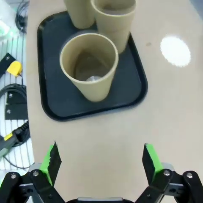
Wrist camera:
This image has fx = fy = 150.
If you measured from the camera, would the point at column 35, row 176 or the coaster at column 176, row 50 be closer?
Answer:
Pretty sure it's the point at column 35, row 176.
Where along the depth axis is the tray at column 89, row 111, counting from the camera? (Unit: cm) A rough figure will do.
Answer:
Estimated at 36 cm.
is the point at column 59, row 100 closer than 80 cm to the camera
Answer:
yes
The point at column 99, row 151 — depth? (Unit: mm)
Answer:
About 340 mm from the camera.
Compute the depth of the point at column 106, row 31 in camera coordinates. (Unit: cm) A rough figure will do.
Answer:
30 cm or so.
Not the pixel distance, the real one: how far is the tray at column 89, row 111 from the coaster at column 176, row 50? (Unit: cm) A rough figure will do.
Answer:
My estimate is 30 cm.
